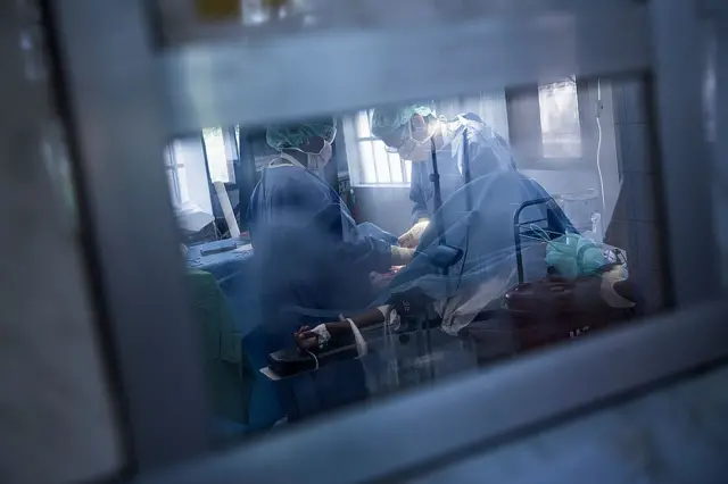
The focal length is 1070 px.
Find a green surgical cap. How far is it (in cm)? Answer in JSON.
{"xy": [298, 134], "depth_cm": 383.5}
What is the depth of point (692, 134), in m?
2.644
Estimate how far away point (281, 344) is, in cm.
378.6
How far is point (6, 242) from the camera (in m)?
2.174
